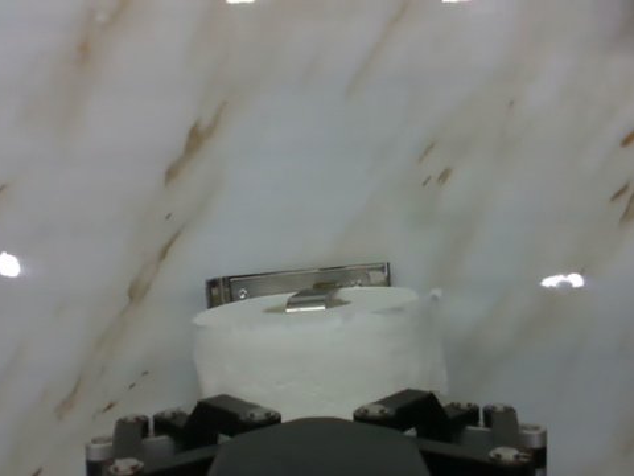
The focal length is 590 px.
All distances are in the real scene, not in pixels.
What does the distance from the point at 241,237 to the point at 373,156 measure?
8.9 cm

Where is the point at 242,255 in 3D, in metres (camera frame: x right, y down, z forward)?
(-0.043, 0.010, 0.343)

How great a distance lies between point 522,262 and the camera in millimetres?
338

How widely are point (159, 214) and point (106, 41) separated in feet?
0.340

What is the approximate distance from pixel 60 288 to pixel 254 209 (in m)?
0.120

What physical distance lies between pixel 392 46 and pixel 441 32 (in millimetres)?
29

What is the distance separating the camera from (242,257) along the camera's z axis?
1.125 ft

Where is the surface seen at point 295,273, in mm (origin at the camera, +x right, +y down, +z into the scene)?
(-12, 20, 337)

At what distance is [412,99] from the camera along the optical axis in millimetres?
340

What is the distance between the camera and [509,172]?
1.111 feet

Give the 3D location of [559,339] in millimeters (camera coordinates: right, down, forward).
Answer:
(138, 57, 338)

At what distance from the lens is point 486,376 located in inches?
13.35

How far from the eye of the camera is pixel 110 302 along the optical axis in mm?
345

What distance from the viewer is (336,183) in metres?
0.341

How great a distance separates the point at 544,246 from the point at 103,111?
26.3 cm

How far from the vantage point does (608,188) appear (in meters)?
0.337

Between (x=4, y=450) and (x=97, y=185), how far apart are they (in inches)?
6.28

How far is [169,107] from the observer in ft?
1.128
